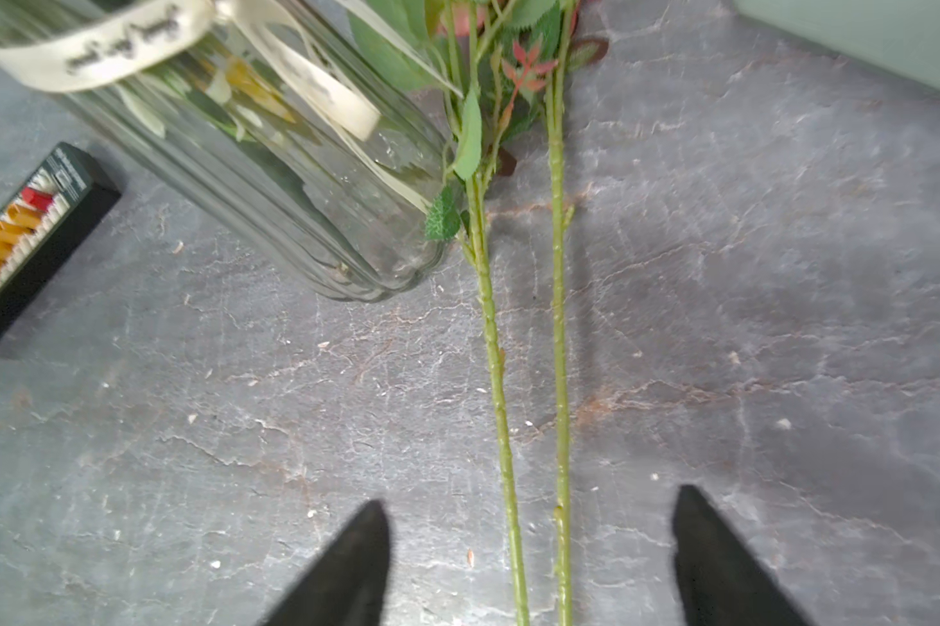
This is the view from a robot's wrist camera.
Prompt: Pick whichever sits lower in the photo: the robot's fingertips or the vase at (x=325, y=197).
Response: The robot's fingertips.

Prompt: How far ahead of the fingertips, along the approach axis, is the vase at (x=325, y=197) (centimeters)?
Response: 11 centimeters.

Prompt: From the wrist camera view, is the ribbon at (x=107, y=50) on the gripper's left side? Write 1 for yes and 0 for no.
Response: 1

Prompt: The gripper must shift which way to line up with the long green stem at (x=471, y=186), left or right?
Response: Left.

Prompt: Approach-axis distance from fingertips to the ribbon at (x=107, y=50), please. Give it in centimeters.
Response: 6 centimeters.

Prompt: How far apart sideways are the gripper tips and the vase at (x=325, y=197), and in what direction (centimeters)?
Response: Left by 8 centimeters.

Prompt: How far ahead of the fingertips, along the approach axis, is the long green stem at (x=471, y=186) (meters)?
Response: 0.14 meters.

